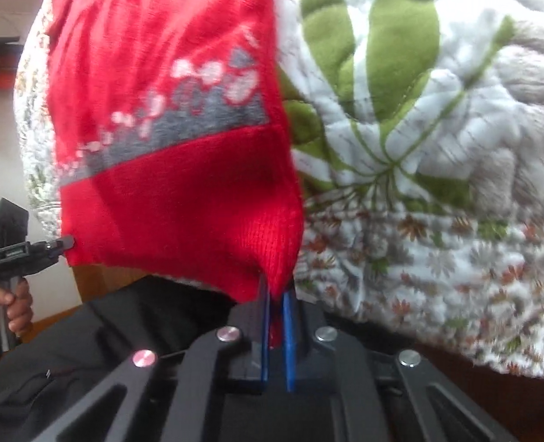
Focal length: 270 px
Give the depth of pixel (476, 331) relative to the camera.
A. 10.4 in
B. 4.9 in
B. 4.9 in
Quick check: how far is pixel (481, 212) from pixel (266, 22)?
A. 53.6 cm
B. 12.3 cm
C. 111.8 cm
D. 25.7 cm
B. 12.3 cm
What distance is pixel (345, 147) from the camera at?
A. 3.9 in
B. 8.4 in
A. 3.9 in
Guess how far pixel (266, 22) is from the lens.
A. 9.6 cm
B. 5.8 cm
A. 9.6 cm
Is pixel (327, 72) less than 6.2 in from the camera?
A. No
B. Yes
B. Yes
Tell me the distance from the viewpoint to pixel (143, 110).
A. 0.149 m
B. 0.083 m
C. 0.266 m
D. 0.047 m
A. 0.149 m
